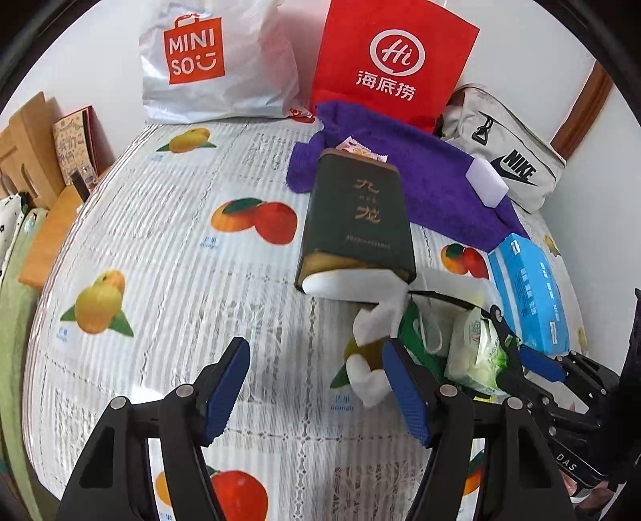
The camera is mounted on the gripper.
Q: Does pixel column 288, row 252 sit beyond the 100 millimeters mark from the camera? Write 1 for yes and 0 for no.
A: 1
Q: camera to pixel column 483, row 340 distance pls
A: 14.4 centimeters
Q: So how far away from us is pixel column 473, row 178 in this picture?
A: 34.1 centimeters
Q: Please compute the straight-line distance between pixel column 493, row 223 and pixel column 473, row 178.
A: 9.4 centimeters
